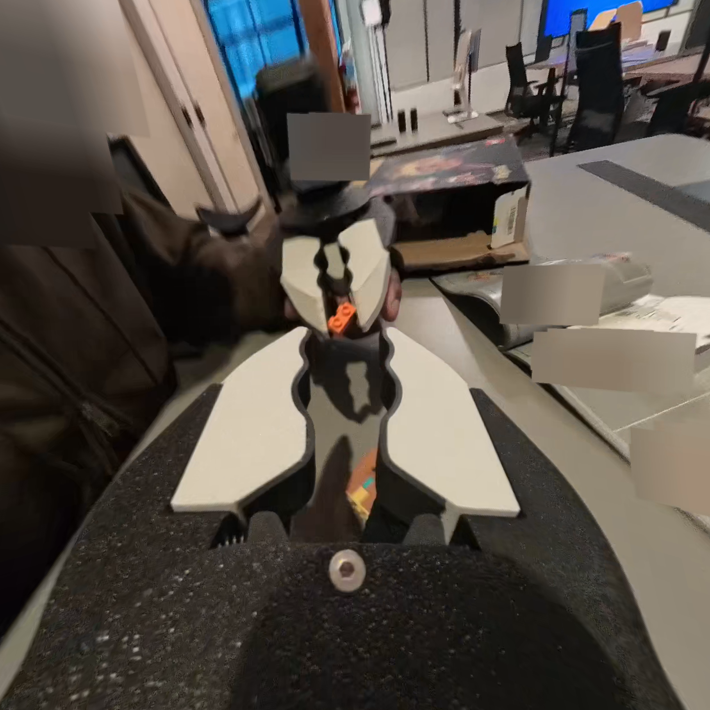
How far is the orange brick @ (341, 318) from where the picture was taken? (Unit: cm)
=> 16.0
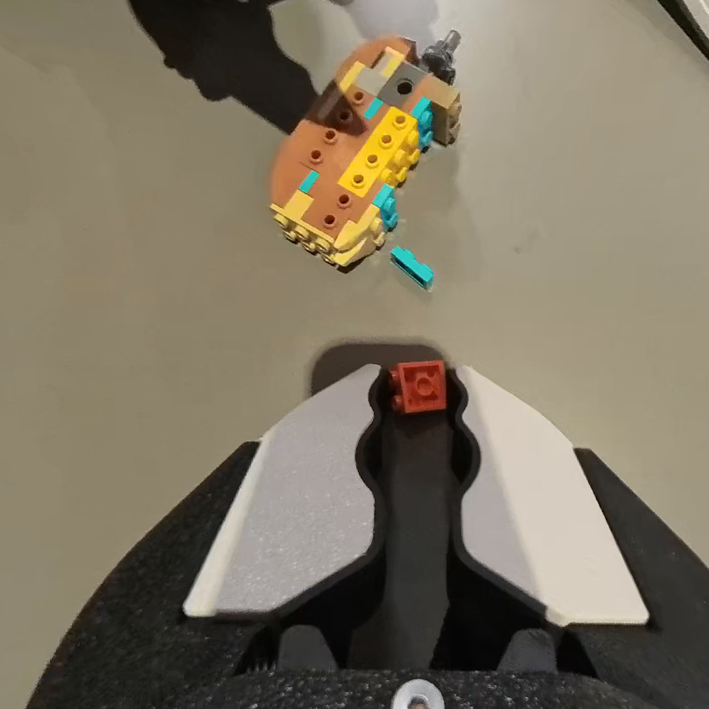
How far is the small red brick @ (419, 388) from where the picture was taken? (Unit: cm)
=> 14.0
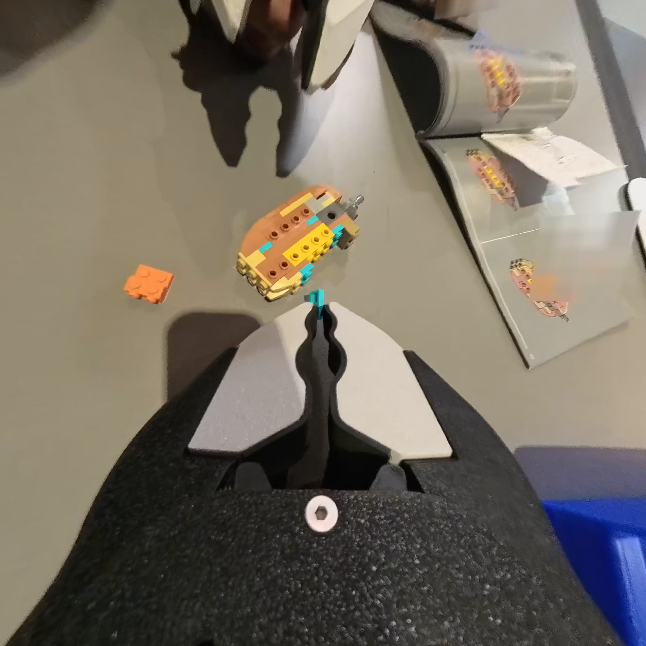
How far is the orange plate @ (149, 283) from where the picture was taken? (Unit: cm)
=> 13.6
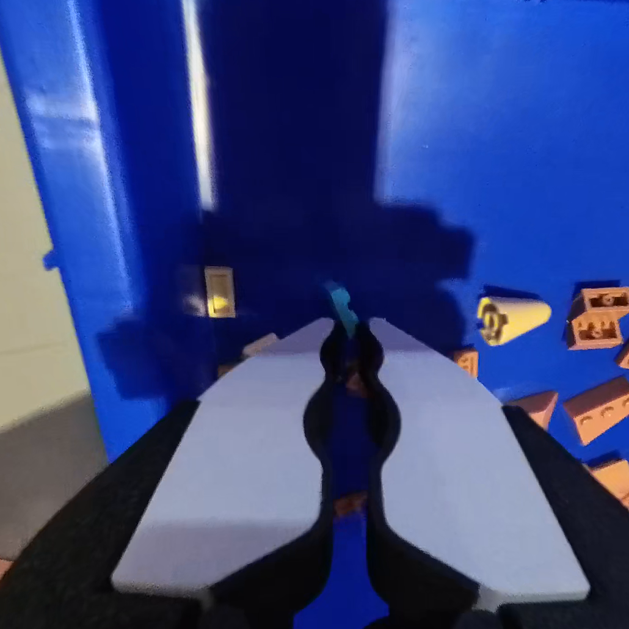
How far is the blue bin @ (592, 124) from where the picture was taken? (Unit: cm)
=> 13.5
